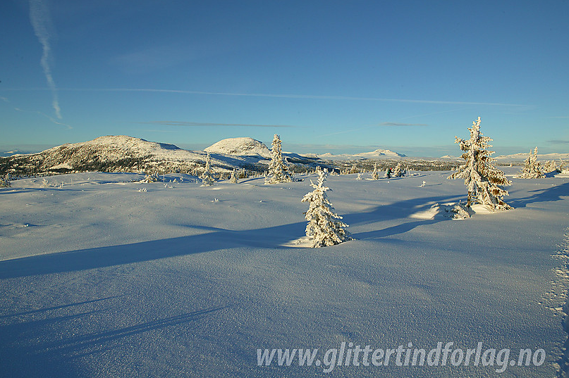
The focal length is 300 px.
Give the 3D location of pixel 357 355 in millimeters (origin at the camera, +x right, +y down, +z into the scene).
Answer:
(791, 1810, 3187)

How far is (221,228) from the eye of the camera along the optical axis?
34.0ft

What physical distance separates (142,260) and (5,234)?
5.37 m

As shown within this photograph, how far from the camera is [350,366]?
9.89 feet

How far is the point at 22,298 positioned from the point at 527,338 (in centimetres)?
650

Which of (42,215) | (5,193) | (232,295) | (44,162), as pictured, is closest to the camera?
(232,295)

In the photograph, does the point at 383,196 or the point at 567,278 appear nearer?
the point at 567,278

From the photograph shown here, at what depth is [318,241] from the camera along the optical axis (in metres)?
8.10

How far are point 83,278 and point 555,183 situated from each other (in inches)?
1428

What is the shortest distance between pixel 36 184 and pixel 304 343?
28037 mm

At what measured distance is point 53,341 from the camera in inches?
125

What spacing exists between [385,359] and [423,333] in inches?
27.8

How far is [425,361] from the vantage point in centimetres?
309

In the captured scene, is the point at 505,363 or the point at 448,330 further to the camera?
the point at 448,330

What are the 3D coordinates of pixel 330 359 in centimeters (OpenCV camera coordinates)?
(48, 181, 312)

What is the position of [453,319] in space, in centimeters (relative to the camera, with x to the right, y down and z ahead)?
(218, 169, 383)

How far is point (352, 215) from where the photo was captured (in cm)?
1373

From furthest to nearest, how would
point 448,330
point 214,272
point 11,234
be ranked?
point 11,234 > point 214,272 > point 448,330

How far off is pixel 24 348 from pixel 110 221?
796cm

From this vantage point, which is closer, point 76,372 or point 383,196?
point 76,372

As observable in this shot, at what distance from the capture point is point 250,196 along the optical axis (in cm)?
1686

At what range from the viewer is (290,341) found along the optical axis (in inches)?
132

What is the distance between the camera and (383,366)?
3.01 meters
